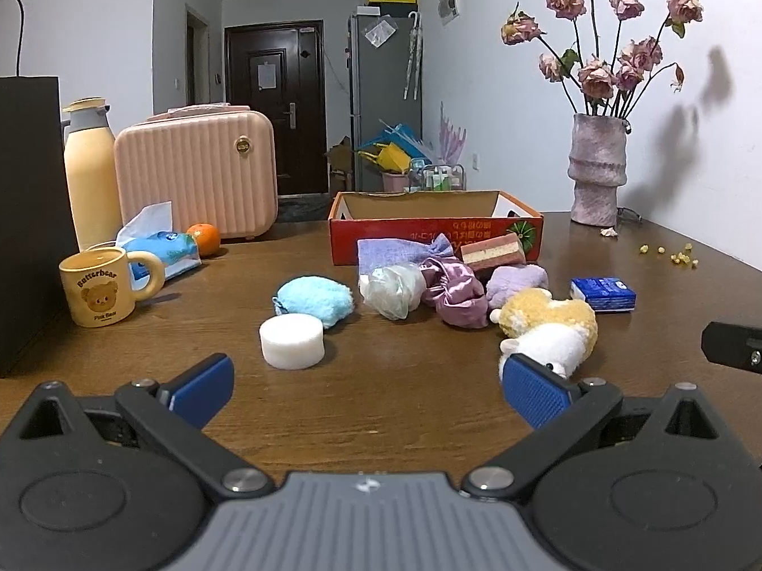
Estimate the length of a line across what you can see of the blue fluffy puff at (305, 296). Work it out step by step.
Real size ≈ 8.3 cm
Edges: (279, 289), (352, 311)
Size in pixels = √((352 - 279)² + (311 - 289)²) = 76 px
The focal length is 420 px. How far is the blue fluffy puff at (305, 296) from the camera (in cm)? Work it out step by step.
Depth = focal length × real size / size in pixels = 420 × 8.3 / 76 = 45.9 cm
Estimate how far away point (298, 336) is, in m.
0.38
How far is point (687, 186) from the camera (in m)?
0.75
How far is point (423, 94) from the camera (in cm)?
316.4
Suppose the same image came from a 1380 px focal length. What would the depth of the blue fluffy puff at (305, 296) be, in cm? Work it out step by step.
Depth = focal length × real size / size in pixels = 1380 × 8.3 / 76 = 150.7 cm
